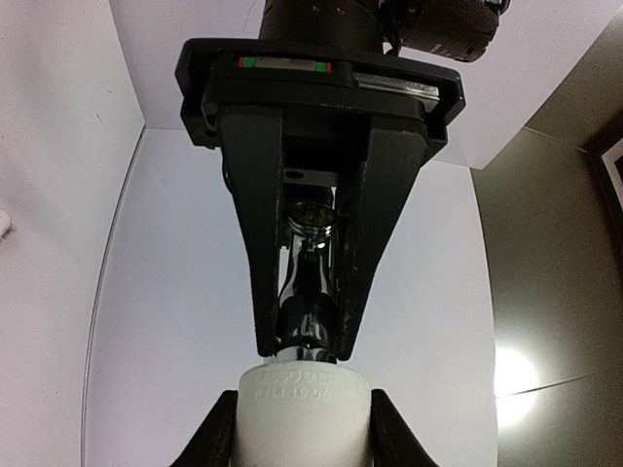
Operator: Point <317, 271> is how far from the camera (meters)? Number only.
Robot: 0.109
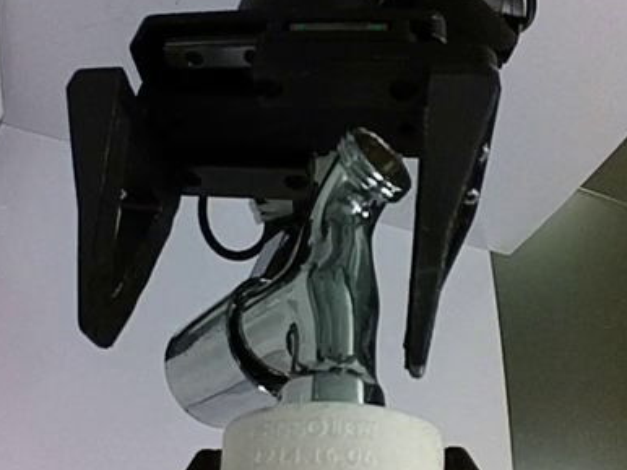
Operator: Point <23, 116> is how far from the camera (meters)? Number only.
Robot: 0.823
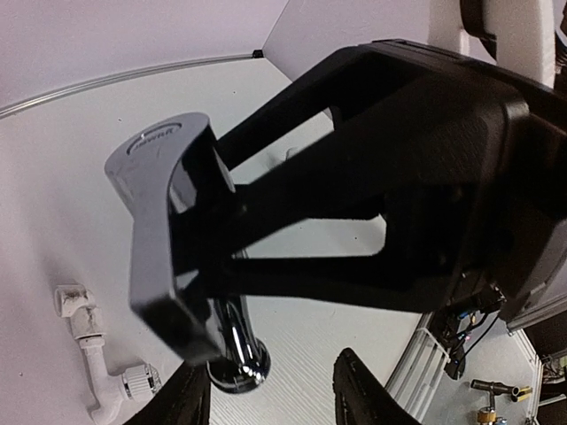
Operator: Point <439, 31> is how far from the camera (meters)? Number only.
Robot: 0.078
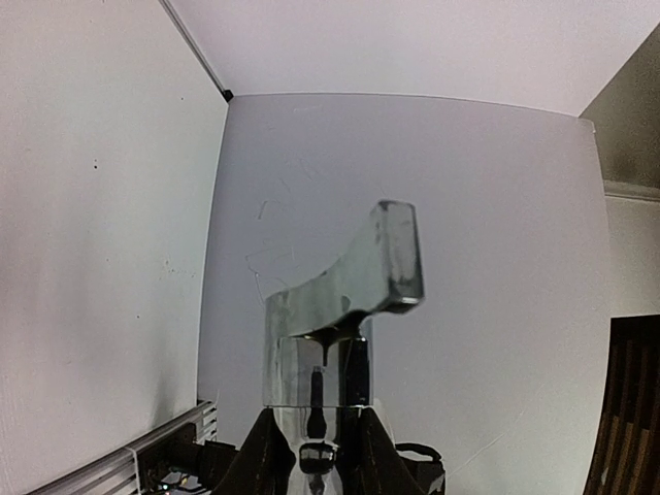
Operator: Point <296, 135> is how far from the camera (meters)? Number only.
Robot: 0.805
